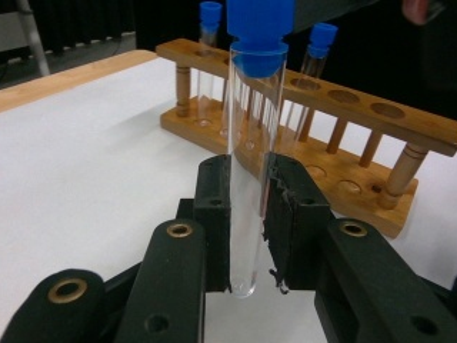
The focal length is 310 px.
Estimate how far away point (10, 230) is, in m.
0.22
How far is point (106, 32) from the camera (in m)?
2.26
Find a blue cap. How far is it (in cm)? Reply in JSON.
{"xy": [324, 32], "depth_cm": 20.7}
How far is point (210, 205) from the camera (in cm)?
7.9
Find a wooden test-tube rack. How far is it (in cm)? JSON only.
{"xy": [369, 189], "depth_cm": 25.3}
